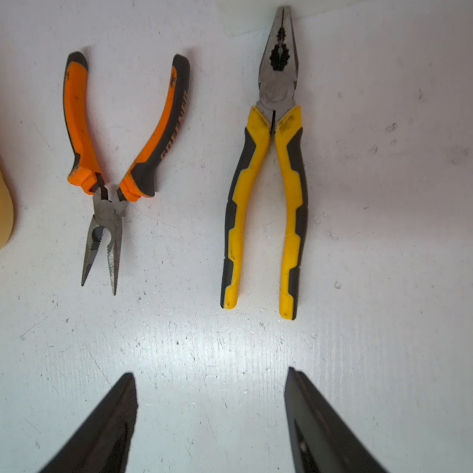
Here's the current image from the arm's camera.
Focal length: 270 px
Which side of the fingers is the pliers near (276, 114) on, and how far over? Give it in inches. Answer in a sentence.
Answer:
The lateral offset of the pliers near (276, 114) from the gripper fingertips is 1.4 in to the right.
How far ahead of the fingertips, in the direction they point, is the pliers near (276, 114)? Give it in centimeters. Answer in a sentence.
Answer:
The forward distance from the fingertips along the gripper's axis to the pliers near (276, 114) is 11.8 cm.
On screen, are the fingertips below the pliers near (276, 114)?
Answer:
Yes.
